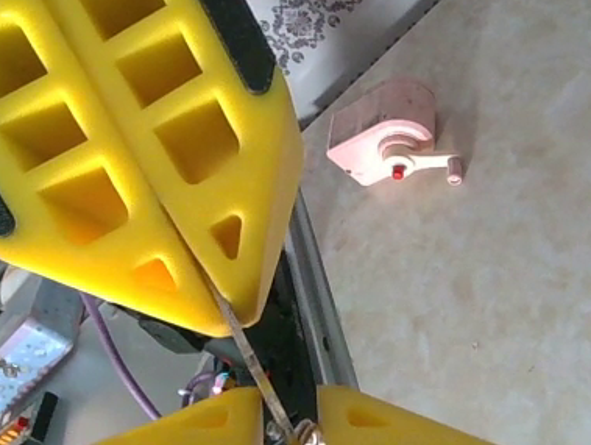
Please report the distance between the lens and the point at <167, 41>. 0.087 m
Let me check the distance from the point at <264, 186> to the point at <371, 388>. 0.360 m
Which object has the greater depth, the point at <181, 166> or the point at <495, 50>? the point at <495, 50>
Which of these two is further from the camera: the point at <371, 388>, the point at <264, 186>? the point at <371, 388>
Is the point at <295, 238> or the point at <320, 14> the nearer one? the point at <295, 238>
